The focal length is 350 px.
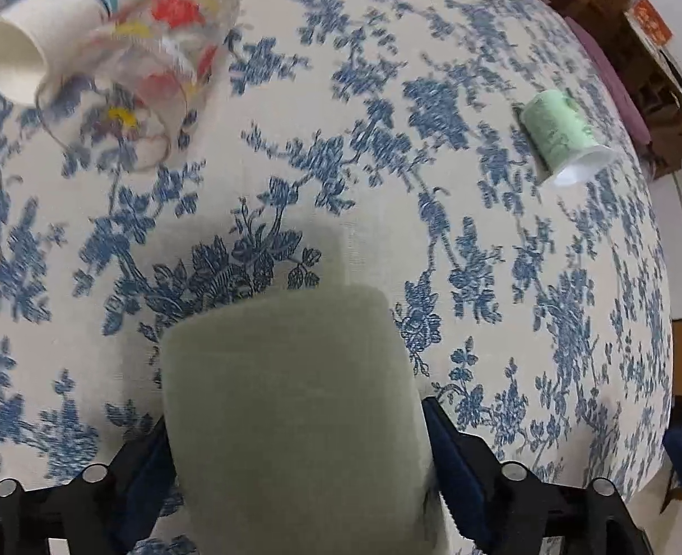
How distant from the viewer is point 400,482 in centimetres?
7.8

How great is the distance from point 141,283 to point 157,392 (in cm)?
4.6

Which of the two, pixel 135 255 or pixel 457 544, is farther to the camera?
pixel 457 544

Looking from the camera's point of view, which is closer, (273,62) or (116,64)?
(116,64)

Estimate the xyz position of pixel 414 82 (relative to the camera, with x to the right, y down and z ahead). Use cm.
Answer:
(5.2, -13.2, 20.3)

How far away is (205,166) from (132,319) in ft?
0.25

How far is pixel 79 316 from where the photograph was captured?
0.11 meters

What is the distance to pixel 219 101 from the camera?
0.15m

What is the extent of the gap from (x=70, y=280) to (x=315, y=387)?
0.12 meters

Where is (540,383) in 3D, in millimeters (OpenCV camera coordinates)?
(130, 63, 188)

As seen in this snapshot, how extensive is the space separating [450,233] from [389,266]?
45 mm

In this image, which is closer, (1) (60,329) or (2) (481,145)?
(1) (60,329)

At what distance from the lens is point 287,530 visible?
71 mm

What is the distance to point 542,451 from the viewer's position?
0.18 metres

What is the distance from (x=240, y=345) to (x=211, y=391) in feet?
0.05

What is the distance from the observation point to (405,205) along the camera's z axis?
17.7 cm

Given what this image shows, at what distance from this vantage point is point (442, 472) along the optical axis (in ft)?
0.29

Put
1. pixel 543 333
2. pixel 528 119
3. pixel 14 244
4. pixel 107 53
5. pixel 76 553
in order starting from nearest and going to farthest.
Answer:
1. pixel 76 553
2. pixel 107 53
3. pixel 14 244
4. pixel 543 333
5. pixel 528 119

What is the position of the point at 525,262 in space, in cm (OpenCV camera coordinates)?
(12.0, -1.2, 20.1)

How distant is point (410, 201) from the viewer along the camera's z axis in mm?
178

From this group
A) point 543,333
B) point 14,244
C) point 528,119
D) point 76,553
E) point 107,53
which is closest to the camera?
point 76,553

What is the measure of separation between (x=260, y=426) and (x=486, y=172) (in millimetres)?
201

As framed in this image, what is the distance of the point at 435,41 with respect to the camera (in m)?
0.23
